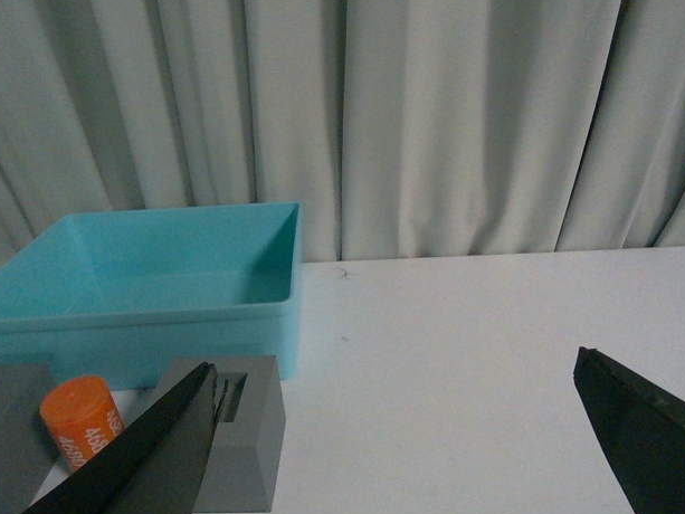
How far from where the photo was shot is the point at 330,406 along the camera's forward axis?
424 mm

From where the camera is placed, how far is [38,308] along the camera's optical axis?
1.683 ft

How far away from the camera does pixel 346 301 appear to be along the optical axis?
0.573 meters

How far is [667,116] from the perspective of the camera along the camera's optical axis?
21.40 inches

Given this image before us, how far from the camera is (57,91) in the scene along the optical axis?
0.525 metres

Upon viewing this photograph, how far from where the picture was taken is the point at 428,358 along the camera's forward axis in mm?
480

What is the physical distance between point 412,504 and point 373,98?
16.57 inches

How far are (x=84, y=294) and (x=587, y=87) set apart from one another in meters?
0.688

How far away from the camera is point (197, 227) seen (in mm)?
603

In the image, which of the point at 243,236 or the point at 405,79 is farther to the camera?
the point at 243,236

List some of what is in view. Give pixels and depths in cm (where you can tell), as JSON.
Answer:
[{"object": "box", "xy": [153, 334]}, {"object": "table", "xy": [487, 363], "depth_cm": 46.9}, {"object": "orange cylinder", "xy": [79, 422], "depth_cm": 32.2}, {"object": "square-recess cube", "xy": [247, 435], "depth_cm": 29.8}]

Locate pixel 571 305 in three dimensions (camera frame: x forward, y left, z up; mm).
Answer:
(551, -286, -61)

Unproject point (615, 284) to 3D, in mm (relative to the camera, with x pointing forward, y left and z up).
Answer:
(589, -364, -37)

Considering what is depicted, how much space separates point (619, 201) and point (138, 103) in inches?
25.13

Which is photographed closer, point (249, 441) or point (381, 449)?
point (249, 441)

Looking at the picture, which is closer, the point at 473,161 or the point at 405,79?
the point at 405,79

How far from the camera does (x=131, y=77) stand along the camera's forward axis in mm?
507

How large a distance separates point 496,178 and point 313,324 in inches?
12.55
